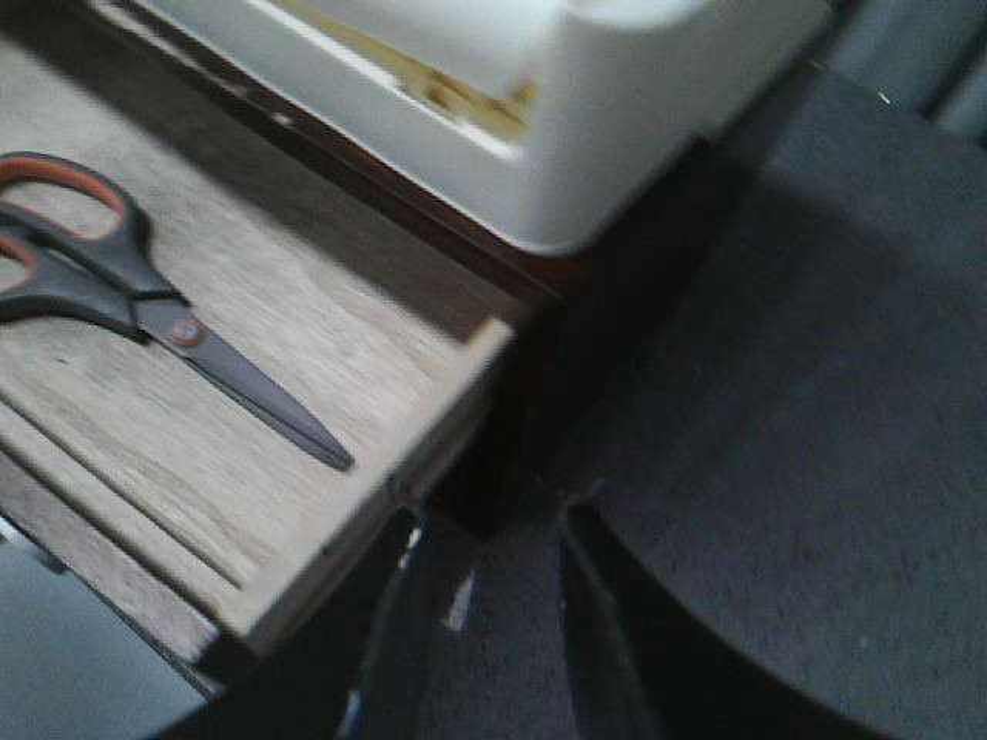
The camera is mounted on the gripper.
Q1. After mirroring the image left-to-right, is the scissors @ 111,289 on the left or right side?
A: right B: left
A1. A

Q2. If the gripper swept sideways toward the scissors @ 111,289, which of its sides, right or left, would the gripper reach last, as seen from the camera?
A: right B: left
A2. B

